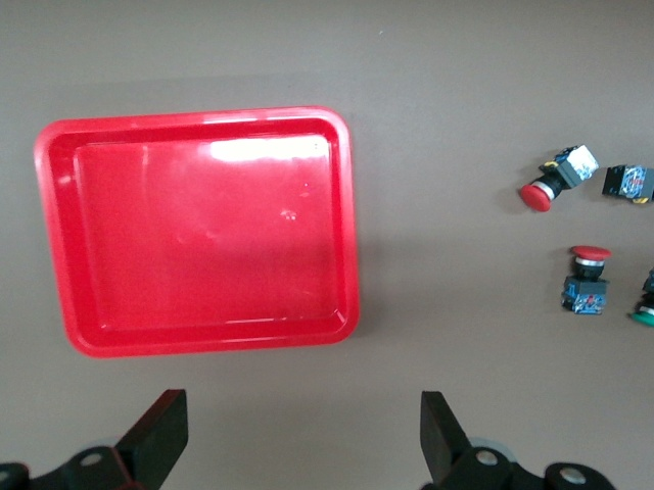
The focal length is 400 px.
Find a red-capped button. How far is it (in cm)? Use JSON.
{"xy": [534, 196], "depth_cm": 43.9}
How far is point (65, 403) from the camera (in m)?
0.484
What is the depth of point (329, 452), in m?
0.507
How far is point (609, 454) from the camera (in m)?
0.523
